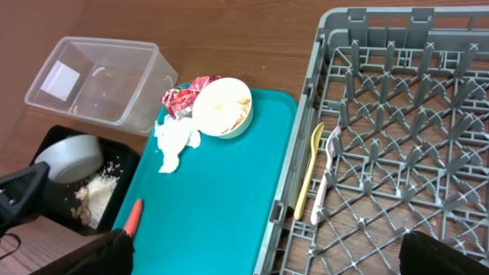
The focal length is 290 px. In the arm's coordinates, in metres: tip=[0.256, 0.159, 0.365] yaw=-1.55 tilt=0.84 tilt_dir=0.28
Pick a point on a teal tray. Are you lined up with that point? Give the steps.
Teal tray: at (208, 200)
Going straight down, the gripper lands at: (336, 251)
Offset right in the picture ~ -0.218 m
Offset up in the picture ~ 0.087 m
Picture right, in the arm's axes = (cos(yaw), sin(yaw)) = (cos(-1.55), sin(-1.55)) = (0.021, -1.000)
Picture up, in the arm's axes = (-sin(yaw), cos(yaw)) = (1.000, 0.021)
Move = offset right * picture right + offset up * picture up = -0.218 * (0.021, -1.000) + 0.087 * (1.000, 0.021) = (0.082, 0.220) m
Goal = tip + move = (0.256, 0.159) + (0.082, 0.220) = (0.338, 0.379) m
Length of the move = sqrt(0.082**2 + 0.220**2) = 0.235 m
Lined up (within 0.02 m)? 0.235 >= 0.02, so no
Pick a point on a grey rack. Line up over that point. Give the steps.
Grey rack: at (428, 76)
Going straight down, the gripper lands at: (336, 251)
Offset right in the picture ~ 0.147 m
Offset up in the picture ~ 0.220 m
Picture right, in the arm's axes = (cos(yaw), sin(yaw)) = (cos(-1.55), sin(-1.55)) = (0.021, -1.000)
Picture up, in the arm's axes = (-sin(yaw), cos(yaw)) = (1.000, 0.021)
Move = offset right * picture right + offset up * picture up = 0.147 * (0.021, -1.000) + 0.220 * (1.000, 0.021) = (0.223, -0.142) m
Goal = tip + move = (0.256, 0.159) + (0.223, -0.142) = (0.479, 0.017) m
Length of the move = sqrt(0.223**2 + (-0.142)**2) = 0.264 m
Lined up before the move (within 0.02 m)? 0.264 >= 0.02, so no
